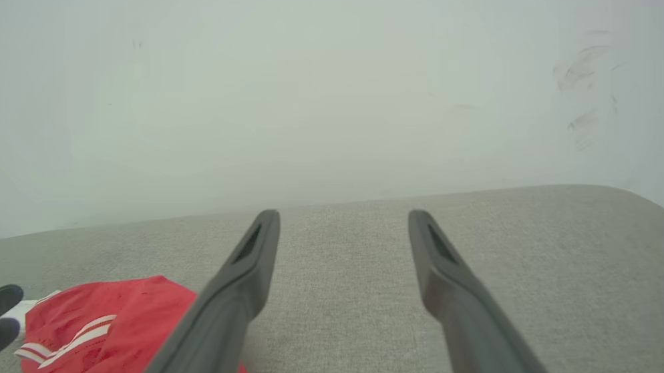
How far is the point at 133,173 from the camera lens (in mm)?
695

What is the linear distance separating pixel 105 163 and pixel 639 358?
864 millimetres

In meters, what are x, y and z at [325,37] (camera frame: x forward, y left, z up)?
(0.539, 0.010, 0.244)

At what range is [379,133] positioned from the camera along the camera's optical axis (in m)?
0.602

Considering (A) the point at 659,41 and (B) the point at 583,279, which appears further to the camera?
(A) the point at 659,41

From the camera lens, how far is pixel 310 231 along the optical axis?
406mm

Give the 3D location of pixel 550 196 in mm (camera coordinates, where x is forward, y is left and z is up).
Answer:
(411, -283, -13)

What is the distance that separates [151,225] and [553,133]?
69.2cm

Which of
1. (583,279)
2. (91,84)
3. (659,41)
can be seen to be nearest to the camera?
(583,279)

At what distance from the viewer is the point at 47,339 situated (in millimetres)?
246

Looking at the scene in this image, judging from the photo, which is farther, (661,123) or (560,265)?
(661,123)

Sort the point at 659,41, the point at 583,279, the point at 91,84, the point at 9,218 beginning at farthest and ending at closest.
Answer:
the point at 9,218
the point at 91,84
the point at 659,41
the point at 583,279

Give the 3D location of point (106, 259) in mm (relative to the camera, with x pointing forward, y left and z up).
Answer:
(417, 292, -94)

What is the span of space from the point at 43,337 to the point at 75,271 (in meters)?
0.181

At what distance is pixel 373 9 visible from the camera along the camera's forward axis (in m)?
0.514

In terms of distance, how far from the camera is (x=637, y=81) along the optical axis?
51.3cm

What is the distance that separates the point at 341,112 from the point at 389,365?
44.8 cm

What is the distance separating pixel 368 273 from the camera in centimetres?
31.7

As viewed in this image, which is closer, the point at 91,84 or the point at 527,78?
the point at 527,78

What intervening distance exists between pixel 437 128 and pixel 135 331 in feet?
1.758

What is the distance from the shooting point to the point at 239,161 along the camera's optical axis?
0.656 m

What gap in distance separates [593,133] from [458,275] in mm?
658

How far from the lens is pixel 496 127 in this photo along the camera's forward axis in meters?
0.574
